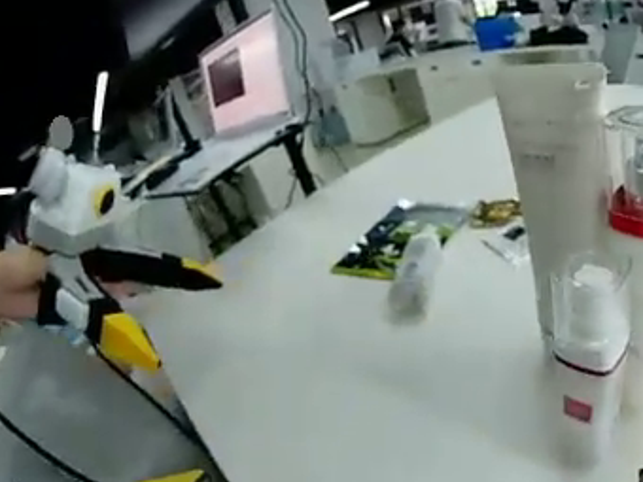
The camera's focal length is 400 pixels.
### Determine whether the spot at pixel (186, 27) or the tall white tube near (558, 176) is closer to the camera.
The tall white tube near (558, 176).

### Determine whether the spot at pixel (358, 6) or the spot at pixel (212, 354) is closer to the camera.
The spot at pixel (212, 354).

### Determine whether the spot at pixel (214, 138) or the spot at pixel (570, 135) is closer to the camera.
The spot at pixel (570, 135).

